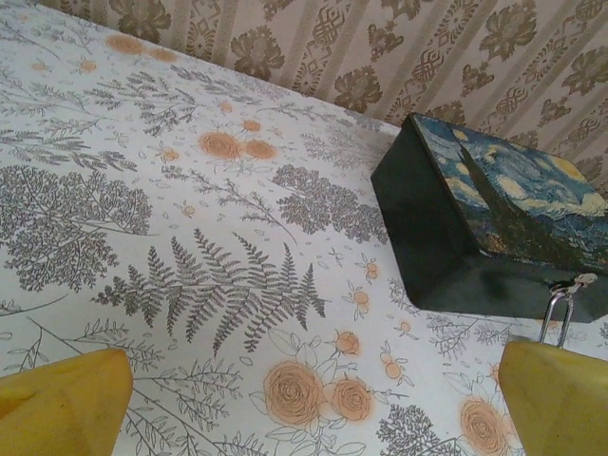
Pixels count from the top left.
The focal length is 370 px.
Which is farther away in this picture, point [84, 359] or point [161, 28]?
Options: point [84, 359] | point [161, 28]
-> point [161, 28]
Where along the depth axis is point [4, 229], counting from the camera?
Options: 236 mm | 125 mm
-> 236 mm
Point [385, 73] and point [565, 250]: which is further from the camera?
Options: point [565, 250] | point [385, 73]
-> point [385, 73]
